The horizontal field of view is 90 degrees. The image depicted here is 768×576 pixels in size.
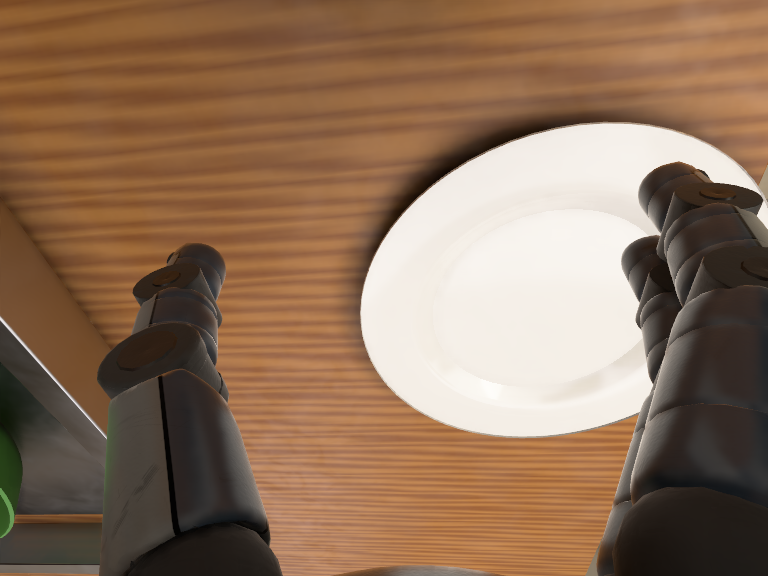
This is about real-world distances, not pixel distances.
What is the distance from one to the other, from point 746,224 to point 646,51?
0.529 ft

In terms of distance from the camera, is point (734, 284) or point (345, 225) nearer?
point (734, 284)

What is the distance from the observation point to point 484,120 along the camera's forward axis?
0.685 feet

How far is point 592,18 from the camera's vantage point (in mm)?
181

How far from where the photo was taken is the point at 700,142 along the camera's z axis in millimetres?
193

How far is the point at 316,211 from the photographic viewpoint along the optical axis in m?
0.244

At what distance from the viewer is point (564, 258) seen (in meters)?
0.250

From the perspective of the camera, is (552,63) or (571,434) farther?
(571,434)

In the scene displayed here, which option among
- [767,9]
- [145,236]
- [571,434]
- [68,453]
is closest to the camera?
[767,9]

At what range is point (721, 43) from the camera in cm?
18.4

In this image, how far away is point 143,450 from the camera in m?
0.061

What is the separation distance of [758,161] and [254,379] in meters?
0.376

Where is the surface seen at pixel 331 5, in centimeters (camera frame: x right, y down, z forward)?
(-2.5, -13.3, 18.3)

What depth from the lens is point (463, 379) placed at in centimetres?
31.3

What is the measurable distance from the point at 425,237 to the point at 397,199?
29 mm

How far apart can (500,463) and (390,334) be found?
220 mm

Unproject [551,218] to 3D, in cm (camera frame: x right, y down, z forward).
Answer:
(10.1, -4.2, 23.4)

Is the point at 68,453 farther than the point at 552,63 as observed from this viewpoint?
Yes

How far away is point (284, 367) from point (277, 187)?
0.525ft

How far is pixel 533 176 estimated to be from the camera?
0.685ft

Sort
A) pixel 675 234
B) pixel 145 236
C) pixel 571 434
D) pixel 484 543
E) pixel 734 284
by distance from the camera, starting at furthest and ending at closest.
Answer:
pixel 484 543 → pixel 571 434 → pixel 145 236 → pixel 675 234 → pixel 734 284

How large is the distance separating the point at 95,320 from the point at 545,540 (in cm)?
55.6

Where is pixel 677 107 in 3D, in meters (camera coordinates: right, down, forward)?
(0.152, -0.094, 0.201)
